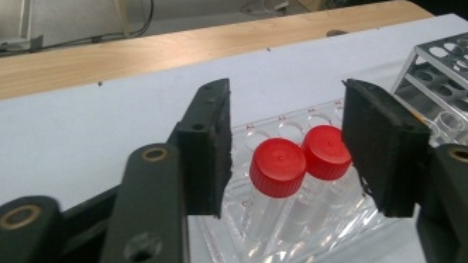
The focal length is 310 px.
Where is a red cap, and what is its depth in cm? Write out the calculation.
Location: (278, 165)
Edges: (269, 194), (287, 141)
Apparent size = sqrt((287 - 269)^2 + (194 - 141)^2) = 56 px
Physical size ≈ 2.1 cm
Distance = focal length * physical size / apparent size = 310 * 2.1 / 56 = 11.6 cm
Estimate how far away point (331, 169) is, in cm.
11.8
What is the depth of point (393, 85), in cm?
33.9
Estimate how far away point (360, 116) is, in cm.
9.3
